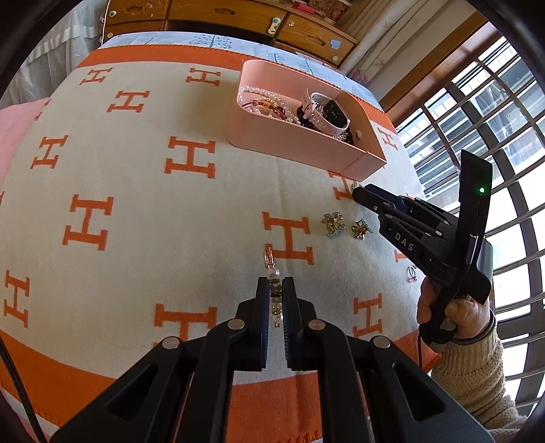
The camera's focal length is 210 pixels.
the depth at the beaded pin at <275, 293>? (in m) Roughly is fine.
0.12
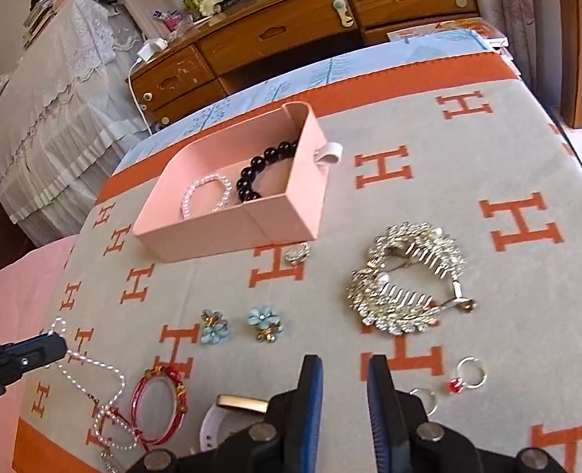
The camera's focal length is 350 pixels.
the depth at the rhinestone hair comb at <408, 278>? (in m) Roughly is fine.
0.20
